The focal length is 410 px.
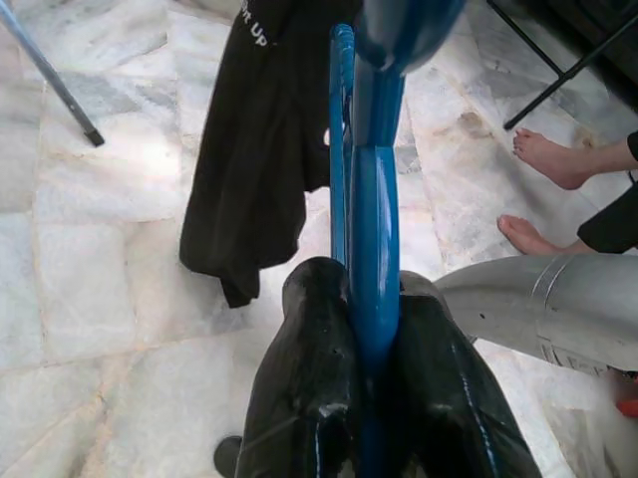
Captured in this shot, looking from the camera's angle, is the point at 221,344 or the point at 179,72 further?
the point at 179,72

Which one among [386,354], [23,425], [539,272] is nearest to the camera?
[386,354]

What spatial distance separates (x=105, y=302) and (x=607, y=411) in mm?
1190

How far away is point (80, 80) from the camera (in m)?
0.871

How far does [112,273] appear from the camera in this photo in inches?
29.61

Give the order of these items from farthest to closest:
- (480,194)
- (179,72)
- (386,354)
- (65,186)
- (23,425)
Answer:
(480,194) > (179,72) > (65,186) > (23,425) > (386,354)

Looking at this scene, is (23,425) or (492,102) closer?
(23,425)

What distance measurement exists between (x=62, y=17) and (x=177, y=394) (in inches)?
34.57

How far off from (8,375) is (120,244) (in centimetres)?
27.3

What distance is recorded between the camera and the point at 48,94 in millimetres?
841

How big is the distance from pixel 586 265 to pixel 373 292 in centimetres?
31.0

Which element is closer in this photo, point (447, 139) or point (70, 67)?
point (70, 67)

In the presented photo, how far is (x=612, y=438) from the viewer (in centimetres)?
98.2

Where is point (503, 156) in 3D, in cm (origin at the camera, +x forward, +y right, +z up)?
(118.4, 54.2, 24.9)

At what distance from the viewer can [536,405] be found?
0.955 meters

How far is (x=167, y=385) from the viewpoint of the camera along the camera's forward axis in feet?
2.358

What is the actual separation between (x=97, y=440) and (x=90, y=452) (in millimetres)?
19

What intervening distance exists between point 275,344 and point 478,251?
1.053 m

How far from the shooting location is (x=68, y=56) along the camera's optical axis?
88.3 centimetres

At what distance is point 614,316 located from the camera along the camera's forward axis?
27.5 centimetres

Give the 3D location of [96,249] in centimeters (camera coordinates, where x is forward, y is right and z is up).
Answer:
(75.8, -42.5, -1.6)

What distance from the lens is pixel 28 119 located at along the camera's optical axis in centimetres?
81.1

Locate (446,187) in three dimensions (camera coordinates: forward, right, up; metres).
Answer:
(1.077, 0.336, 0.143)
